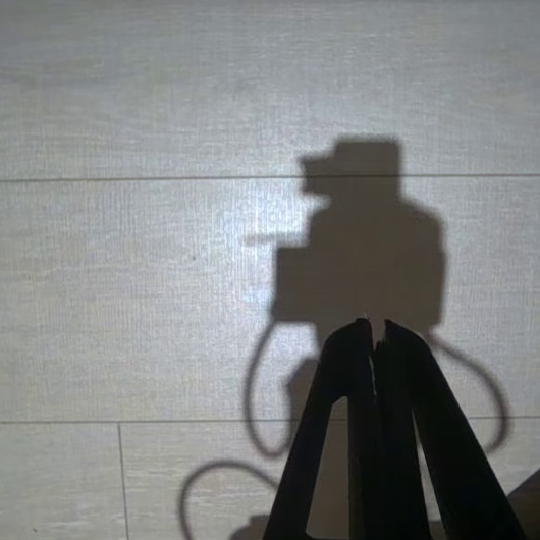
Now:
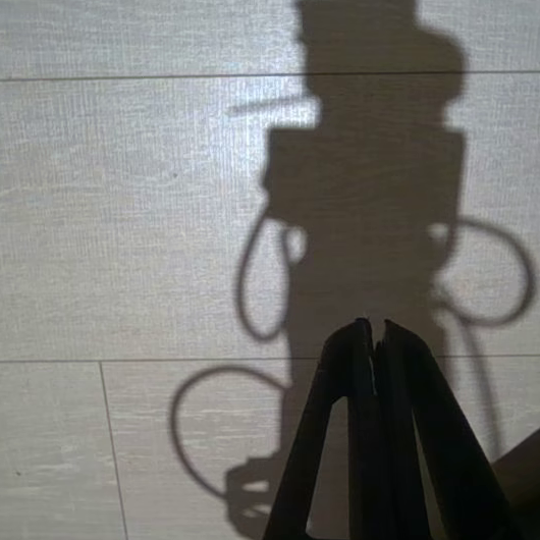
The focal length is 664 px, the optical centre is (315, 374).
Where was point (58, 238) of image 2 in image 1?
[90, 312]
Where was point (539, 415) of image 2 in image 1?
[517, 473]
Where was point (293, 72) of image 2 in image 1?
[295, 175]
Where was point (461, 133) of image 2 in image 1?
[437, 224]
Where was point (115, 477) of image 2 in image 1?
[125, 534]
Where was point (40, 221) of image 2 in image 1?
[75, 297]
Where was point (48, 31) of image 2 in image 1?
[95, 142]
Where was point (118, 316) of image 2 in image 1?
[138, 380]
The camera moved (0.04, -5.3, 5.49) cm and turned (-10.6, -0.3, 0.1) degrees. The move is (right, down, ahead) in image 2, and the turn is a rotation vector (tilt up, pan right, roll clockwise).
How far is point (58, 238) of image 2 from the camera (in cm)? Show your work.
Same point in image 1: (90, 312)
Lens distortion: small
Corrected for the turn = (90, 312) rotated by (10.6, 0.3, -0.1) degrees = (86, 185)
Disparity in y = 185 - 238 = -53 px
Pixels from centre = 185 - 374 = -189 px
Depth = (focal length × move down - pixels from centre × move ahead) / disparity = (664 × (-5.3) - (-189) × 5.49) / (-53) = (-3519.2 - (-1037.61)) / (-53) = -2481.59 / (-53) = 46.8 cm
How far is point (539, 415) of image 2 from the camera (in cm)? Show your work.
Same point in image 1: (517, 473)
Lens distortion: small
Corrected for the turn = (517, 473) rotated by (10.6, 0.3, -0.1) degrees = (519, 349)
Disparity in y = 349 - 415 = -66 px
Pixels from centre = 349 - 374 = -25 px
Depth = (focal length × move down - pixels from centre × move ahead) / disparity = (664 × (-5.3) - (-25) × 5.49) / (-66) = (-3519.2 - (-137.25)) / (-66) = -3381.95 / (-66) = 51.2 cm
